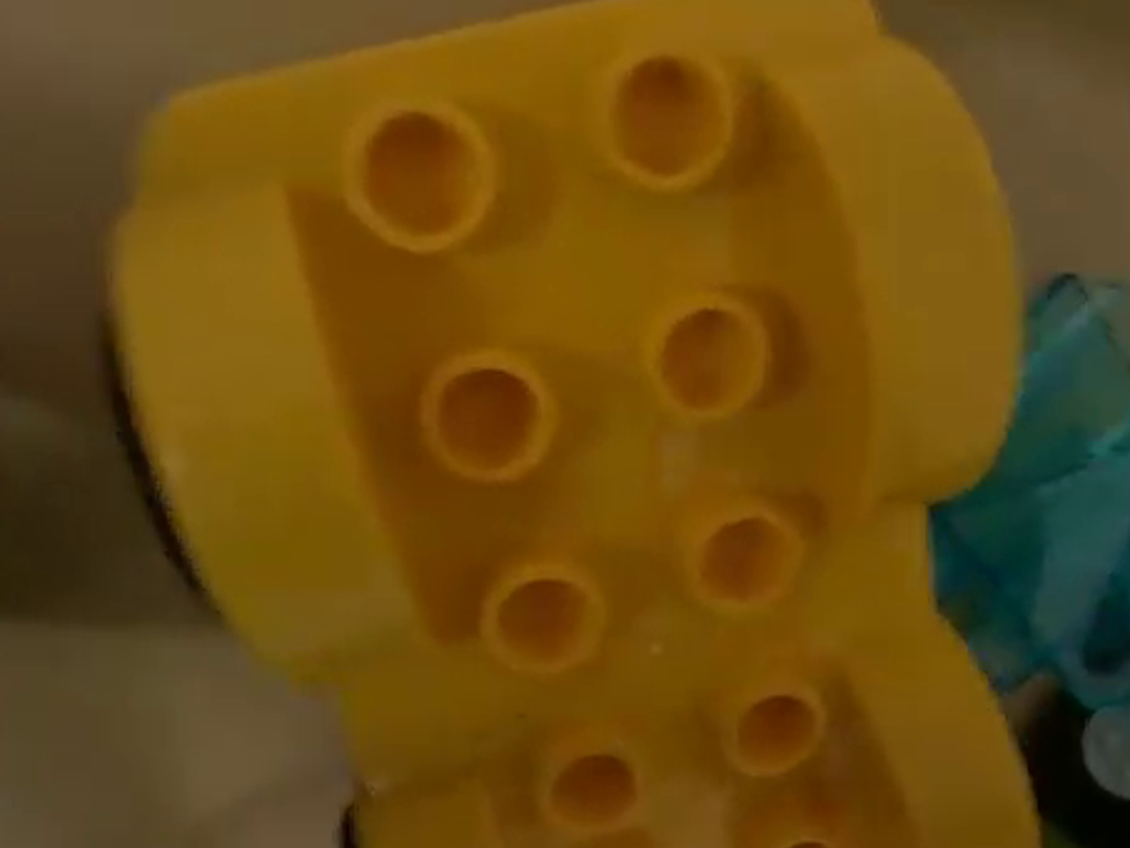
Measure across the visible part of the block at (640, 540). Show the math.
Actual size ≈ 5.6 cm
Edges: (237, 628), (985, 466)
Size in the image = √((985 − 237)² + (628 − 466)²) = 765 px
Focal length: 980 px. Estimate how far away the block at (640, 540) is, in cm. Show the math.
Distance = focal length × actual size ÷ size in the image = 980 × 5.6 ÷ 765 = 7.2 cm
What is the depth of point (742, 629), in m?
0.081
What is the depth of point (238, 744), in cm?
9.9
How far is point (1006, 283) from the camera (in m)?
0.068
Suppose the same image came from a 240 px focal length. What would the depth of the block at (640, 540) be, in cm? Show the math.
Distance = focal length × actual size ÷ size in the image = 240 × 5.6 ÷ 765 = 1.8 cm
